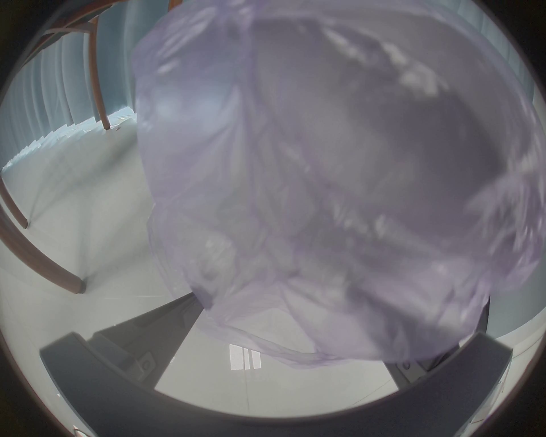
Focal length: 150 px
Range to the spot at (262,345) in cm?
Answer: 15.9 cm
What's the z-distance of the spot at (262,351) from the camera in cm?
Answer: 15.5 cm
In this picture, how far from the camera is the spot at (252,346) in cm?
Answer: 15.5 cm
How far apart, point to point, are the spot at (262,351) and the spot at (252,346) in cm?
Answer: 1.5 cm
